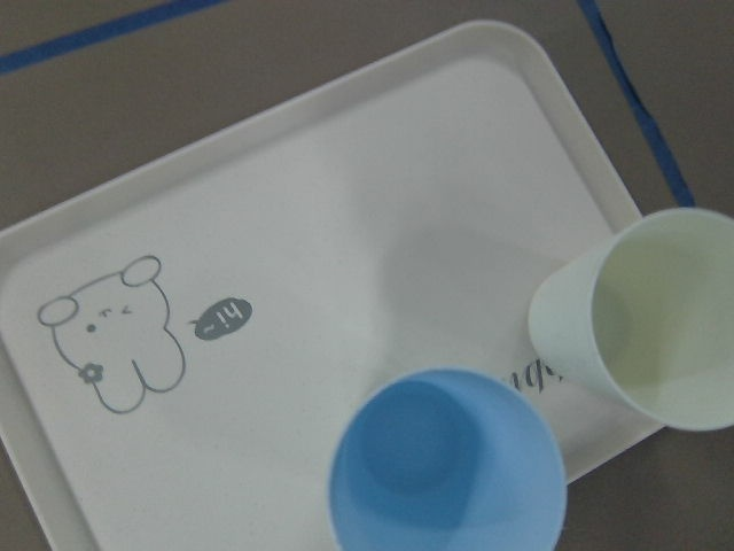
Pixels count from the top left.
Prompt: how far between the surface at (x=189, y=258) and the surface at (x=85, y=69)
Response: It comes to 11.0 centimeters.

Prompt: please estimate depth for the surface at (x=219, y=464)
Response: The surface at (x=219, y=464) sits about 24.4 centimeters away.

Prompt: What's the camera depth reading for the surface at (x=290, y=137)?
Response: Roughly 26.6 centimeters.

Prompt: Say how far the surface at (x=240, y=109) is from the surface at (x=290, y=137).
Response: About 2.9 centimeters.

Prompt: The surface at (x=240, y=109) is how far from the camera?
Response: Around 26.7 centimeters.

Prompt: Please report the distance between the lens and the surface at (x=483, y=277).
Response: That's 26.4 centimeters.

